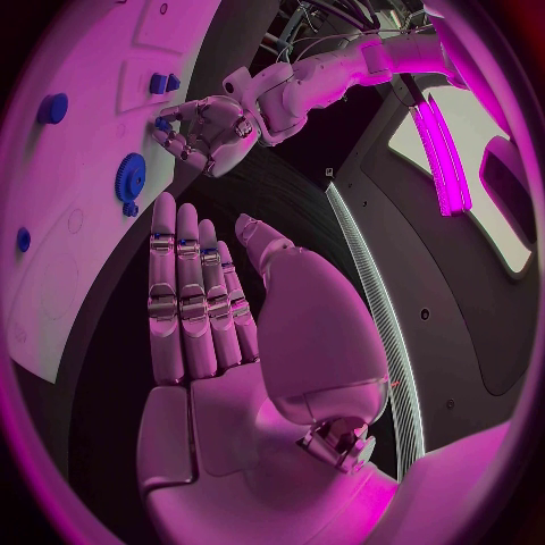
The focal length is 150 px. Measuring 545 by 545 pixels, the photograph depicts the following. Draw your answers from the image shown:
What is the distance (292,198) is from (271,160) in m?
0.803

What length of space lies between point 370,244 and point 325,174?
179.2 centimetres

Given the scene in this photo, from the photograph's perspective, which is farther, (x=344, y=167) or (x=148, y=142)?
(x=344, y=167)

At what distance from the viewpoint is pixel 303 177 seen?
2.742 metres

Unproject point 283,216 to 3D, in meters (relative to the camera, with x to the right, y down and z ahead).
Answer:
(0.151, -0.462, 1.534)

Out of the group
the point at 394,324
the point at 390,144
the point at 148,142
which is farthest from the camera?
the point at 390,144

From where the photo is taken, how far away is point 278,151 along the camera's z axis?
2.626m

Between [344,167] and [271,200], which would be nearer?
[271,200]

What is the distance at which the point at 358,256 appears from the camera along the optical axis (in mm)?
1967

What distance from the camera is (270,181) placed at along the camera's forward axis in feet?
5.921

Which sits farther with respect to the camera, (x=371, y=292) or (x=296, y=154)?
(x=296, y=154)

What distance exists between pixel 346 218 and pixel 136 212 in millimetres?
2768

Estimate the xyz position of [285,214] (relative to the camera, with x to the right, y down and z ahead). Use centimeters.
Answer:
(18.0, -49.6, 157.8)

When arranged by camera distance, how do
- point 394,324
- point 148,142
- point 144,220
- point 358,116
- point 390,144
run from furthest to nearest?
point 358,116
point 390,144
point 394,324
point 144,220
point 148,142

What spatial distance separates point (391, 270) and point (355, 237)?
78.8 cm

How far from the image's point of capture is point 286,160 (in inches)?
107.87

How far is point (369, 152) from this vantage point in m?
2.034

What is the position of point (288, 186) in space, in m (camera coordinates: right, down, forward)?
(0.290, -0.977, 2.042)

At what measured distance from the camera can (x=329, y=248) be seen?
1793 millimetres

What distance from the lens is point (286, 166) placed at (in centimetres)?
252.3

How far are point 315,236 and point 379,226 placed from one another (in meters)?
0.949

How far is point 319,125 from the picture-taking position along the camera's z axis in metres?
2.325

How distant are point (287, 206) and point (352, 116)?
7.820 ft
